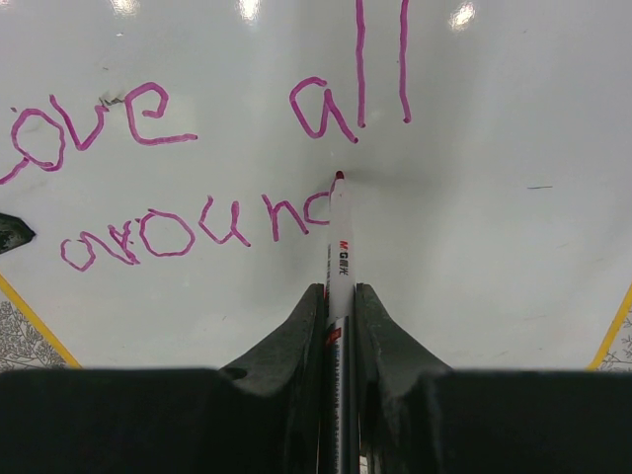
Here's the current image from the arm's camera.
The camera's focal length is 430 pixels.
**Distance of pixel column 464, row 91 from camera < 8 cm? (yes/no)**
no

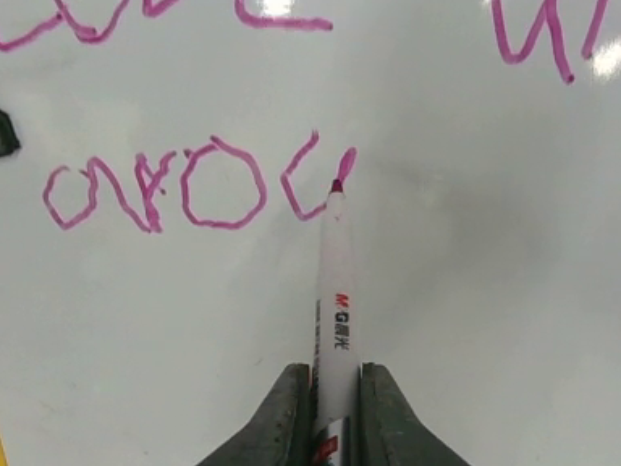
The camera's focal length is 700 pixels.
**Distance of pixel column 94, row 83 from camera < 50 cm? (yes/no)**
yes

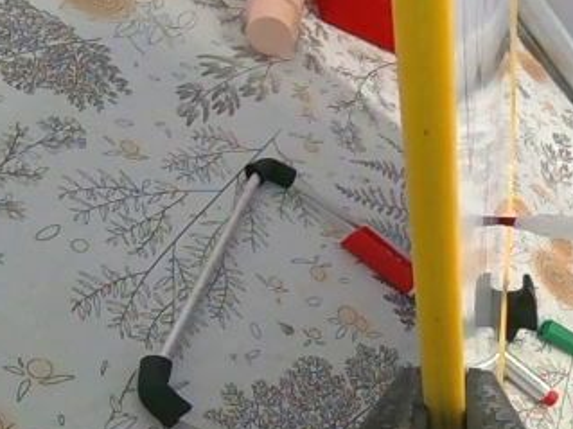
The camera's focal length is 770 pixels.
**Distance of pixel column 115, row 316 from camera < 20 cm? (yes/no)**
no

